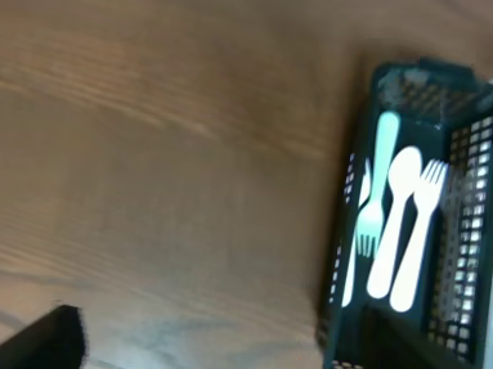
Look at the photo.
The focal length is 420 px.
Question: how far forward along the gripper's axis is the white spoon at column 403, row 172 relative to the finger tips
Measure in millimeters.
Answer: 332

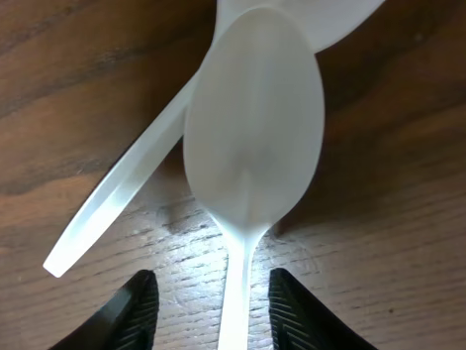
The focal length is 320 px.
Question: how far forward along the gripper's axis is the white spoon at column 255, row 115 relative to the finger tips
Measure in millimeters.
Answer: 14

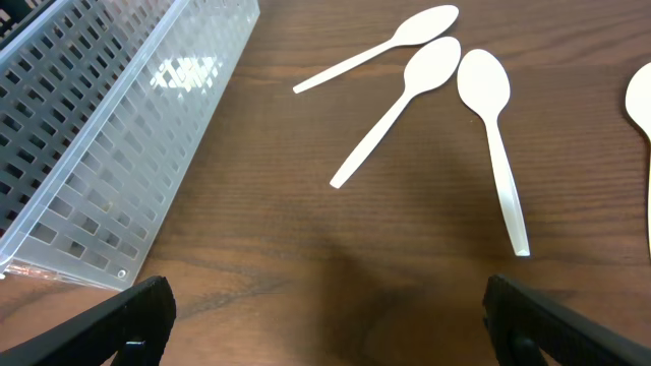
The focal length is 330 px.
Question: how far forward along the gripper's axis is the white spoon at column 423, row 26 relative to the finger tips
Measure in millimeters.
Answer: 273

